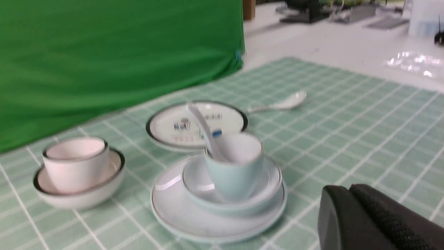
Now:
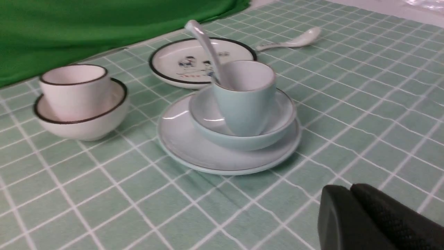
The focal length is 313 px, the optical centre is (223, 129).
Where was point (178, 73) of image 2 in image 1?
[173, 136]
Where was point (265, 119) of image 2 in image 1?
[252, 185]
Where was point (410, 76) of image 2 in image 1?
[390, 136]
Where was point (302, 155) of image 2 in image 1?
[288, 218]
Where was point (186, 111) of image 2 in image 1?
[179, 179]
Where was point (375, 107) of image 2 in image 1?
[357, 168]
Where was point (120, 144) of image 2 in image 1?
[113, 210]
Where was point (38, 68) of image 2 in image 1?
[40, 134]
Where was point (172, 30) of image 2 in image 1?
[169, 91]
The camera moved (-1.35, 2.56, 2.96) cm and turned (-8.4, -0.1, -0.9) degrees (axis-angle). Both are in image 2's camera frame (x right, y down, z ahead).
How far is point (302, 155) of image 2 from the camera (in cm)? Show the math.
Match in image 1: (288, 218)
Lens distortion: small
Corrected for the turn = (288, 218) rotated by (8.4, 0.1, 0.9) degrees = (286, 171)
Parallax in x = 286 - 302 = -16 px
Pixels from centre = 286 - 223 = 63 px
Depth = (focal length × move right - pixels from centre × move ahead) / parallax = (313 × (-1.35) - 63 × 2.96) / (-16) = (-422.55 - 186.48) / (-16) = -609.03 / (-16) = 38.1 cm
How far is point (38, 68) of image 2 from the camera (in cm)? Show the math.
Match in image 1: (40, 134)
Lens distortion: small
Corrected for the turn = (40, 134) rotated by (8.4, 0.1, 0.9) degrees = (39, 85)
Parallax in y = 85 - 68 = 17 px
Pixels from centre = 85 - 129 = -44 px
Depth = (focal length × move down - pixels from centre × move ahead) / parallax = (313 × 2.56 - (-44) × 2.96) / 17 = (801.28 - (-130.24)) / 17 = 931.52 / 17 = 54.8 cm
